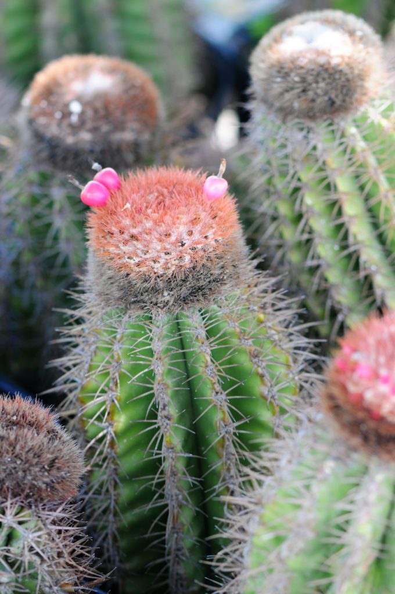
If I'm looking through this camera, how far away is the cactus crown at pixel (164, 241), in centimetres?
48.2cm, roughly.
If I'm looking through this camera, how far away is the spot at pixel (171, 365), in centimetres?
50.2cm, roughly.
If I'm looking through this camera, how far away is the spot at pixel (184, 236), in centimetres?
48.4cm, roughly.
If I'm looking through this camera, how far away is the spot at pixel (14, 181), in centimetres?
69.2cm, roughly.
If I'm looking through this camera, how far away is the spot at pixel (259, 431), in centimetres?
51.9cm, roughly.
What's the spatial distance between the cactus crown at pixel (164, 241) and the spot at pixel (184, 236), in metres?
Approximately 0.010m.
